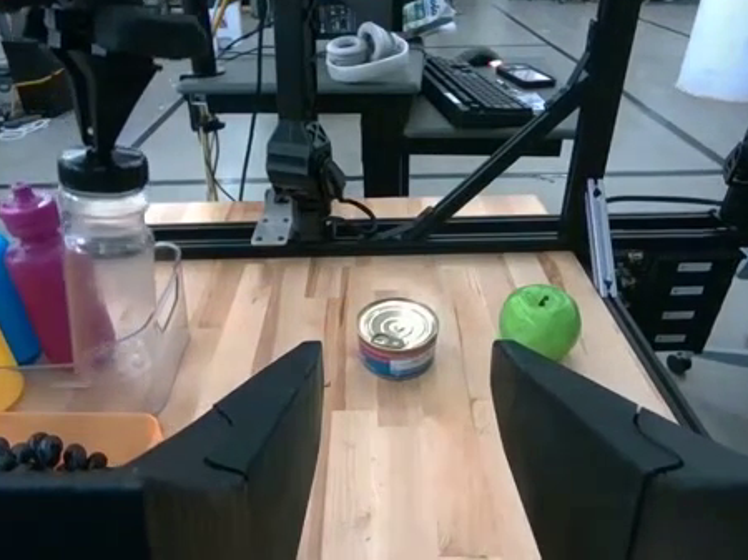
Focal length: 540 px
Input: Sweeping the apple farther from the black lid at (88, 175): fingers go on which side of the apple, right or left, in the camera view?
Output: Left.
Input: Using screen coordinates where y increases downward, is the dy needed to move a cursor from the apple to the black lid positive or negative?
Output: Negative.
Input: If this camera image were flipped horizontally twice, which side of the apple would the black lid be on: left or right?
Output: Left.
